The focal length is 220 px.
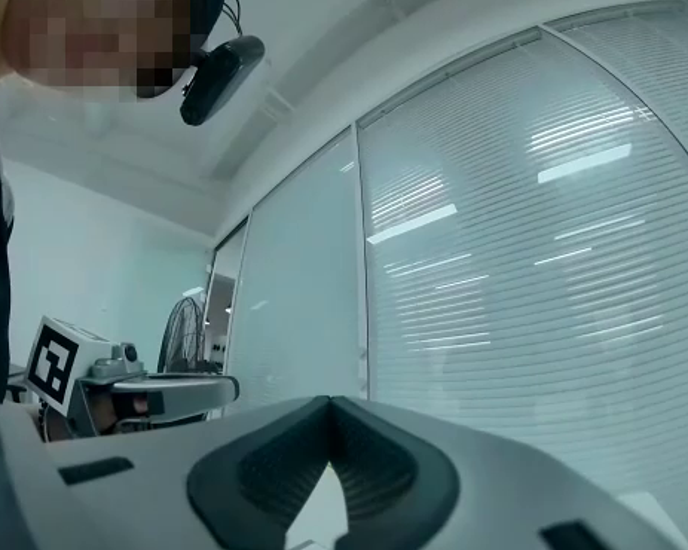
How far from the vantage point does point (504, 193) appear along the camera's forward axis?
0.550 m

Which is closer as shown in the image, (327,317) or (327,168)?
(327,317)

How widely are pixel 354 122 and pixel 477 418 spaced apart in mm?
1344

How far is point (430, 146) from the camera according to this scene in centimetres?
77.0

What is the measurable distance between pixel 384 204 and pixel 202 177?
2.543 m

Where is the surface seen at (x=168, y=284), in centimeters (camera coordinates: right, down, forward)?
(-165.2, 7.5, 176.3)

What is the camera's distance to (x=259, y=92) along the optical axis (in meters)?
1.563

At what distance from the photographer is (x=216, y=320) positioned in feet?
5.782

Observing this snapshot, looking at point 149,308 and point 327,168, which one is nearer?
point 327,168

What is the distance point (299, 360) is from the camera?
87.7cm

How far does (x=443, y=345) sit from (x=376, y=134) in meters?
0.984

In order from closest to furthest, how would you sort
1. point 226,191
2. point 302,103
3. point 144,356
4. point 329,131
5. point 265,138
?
point 329,131 < point 144,356 < point 302,103 < point 265,138 < point 226,191

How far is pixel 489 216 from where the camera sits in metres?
0.566

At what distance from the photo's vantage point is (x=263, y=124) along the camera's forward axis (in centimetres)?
198.2

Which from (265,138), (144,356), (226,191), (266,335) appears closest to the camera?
(266,335)

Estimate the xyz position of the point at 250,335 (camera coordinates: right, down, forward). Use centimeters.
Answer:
(-53.1, 34.1, 117.8)

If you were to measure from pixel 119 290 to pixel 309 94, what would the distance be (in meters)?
2.413

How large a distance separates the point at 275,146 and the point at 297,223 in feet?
3.608

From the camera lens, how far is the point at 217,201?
241.4cm

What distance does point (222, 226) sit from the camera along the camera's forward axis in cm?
214.4

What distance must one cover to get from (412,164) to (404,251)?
36.6cm

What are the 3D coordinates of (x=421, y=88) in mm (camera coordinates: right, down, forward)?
(373, -880, 868)

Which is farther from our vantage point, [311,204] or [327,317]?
[311,204]
